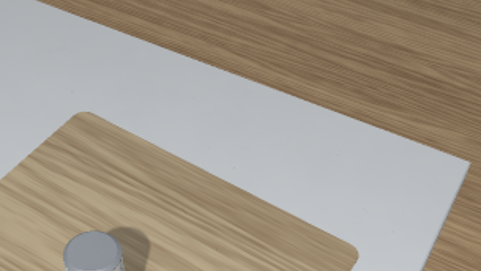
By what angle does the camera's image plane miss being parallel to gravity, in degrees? 45 deg
